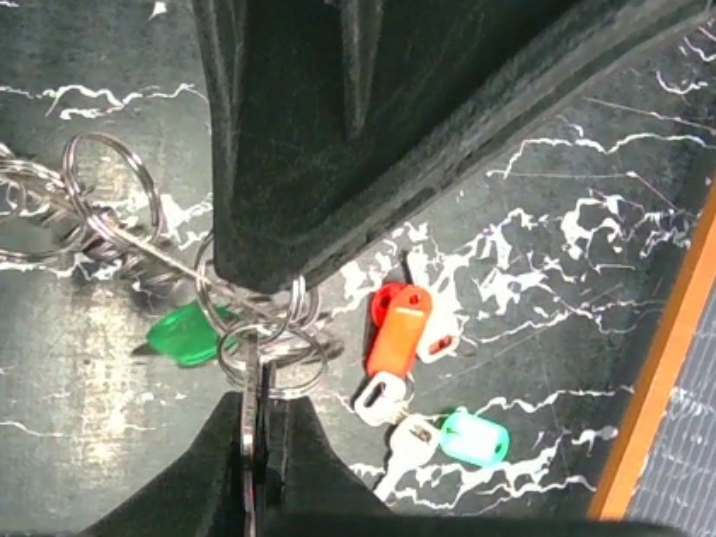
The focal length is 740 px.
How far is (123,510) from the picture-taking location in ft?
0.267

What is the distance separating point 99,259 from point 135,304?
2.2cm

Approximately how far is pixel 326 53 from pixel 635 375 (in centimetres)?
37.5

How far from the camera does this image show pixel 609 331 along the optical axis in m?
0.408

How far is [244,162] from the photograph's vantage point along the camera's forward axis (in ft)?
0.367

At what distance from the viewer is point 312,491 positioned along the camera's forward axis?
3.47 inches

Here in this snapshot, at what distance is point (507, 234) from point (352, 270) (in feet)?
0.282

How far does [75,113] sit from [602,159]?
25.8 cm

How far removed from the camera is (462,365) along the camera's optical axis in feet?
1.185

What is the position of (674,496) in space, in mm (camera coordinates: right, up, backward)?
(191, -139, -452)

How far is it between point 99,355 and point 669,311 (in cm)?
30.0

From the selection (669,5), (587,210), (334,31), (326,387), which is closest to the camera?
(669,5)

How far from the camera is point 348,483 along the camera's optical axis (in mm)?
92

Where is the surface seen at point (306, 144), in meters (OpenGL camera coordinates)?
(-0.008, 0.017, -0.106)

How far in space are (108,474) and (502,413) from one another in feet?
0.646

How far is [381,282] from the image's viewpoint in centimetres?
33.2

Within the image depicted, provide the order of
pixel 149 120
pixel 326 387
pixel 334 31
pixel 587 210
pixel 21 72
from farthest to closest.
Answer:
pixel 587 210 → pixel 326 387 → pixel 149 120 → pixel 21 72 → pixel 334 31

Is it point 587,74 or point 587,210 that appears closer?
point 587,74

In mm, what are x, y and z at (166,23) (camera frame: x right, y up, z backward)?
(-71, 89, -272)

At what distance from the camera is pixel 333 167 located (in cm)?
10.5

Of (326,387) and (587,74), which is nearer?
(587,74)

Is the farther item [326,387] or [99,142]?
[326,387]

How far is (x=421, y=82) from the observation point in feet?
0.311
